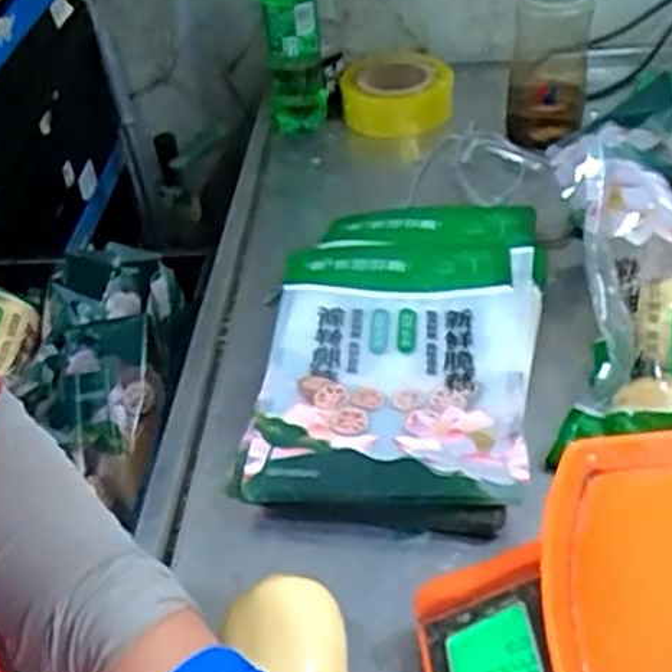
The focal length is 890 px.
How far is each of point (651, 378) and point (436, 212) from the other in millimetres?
292

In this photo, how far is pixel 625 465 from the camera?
1.628 ft

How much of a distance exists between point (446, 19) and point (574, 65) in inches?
8.84

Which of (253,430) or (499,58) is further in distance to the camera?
(499,58)

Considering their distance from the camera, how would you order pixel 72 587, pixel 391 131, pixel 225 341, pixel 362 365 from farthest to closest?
pixel 391 131 > pixel 225 341 > pixel 362 365 > pixel 72 587

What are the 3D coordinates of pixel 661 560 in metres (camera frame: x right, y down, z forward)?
(0.168, 0.116, 0.464)

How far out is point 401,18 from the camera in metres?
1.07

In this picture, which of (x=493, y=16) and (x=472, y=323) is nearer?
(x=472, y=323)

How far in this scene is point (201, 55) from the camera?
1130mm

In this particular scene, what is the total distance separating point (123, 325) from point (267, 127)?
0.33m

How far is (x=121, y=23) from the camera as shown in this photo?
108.7 centimetres

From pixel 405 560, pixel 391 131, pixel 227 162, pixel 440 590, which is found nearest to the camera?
pixel 440 590

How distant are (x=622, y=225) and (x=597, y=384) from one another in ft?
0.41

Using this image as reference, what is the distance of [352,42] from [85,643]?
87.1 centimetres

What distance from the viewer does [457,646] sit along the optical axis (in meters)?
0.51

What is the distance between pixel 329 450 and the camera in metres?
0.65

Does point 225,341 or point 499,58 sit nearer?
point 225,341

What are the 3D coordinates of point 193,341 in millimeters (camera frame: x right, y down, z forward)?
(-128, 5, 795)

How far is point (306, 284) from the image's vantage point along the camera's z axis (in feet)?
2.56

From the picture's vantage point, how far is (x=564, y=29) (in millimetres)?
1014

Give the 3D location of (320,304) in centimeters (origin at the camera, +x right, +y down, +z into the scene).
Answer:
(-1.3, -2.7, 76.8)

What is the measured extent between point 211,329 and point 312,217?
0.26 meters

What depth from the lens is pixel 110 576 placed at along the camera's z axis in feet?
1.22
